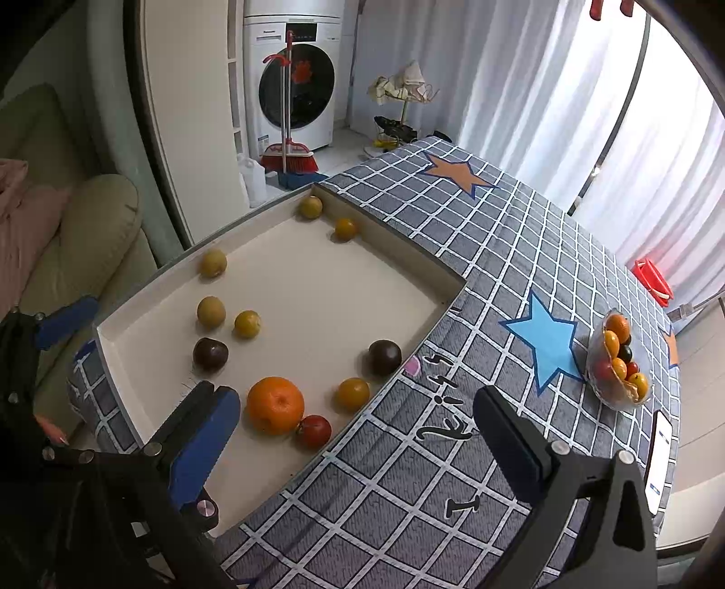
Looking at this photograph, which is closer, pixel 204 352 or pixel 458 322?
pixel 204 352

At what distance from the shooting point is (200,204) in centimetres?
82.8

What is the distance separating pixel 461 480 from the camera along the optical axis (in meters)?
0.175

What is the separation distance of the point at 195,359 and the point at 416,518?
20.2 cm

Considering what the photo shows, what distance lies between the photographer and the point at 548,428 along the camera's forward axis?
0.657ft

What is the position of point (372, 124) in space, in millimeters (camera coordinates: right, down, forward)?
(119, -1265, 1607)

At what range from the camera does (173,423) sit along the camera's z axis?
0.068 metres

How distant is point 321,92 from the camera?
1156mm

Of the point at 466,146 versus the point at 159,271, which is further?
the point at 466,146

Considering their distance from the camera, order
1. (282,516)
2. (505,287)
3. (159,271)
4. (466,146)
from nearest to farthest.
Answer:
(282,516), (159,271), (505,287), (466,146)

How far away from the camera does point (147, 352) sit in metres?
0.196

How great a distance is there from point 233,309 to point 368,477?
179 millimetres

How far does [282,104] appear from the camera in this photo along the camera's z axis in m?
0.904

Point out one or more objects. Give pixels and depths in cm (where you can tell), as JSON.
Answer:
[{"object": "checked tablecloth", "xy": [498, 253], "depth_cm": 32.5}, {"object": "phone", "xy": [659, 458]}, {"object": "red bin", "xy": [653, 279]}, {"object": "shallow white tray", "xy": [316, 290], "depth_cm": 25.7}, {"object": "small red fruit", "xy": [313, 430], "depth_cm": 16.9}]

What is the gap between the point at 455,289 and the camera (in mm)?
253

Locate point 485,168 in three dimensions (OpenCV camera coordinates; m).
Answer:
(0.269, -0.290, 0.476)

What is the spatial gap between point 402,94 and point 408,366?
1.432 meters

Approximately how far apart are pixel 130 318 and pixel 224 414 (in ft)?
0.678
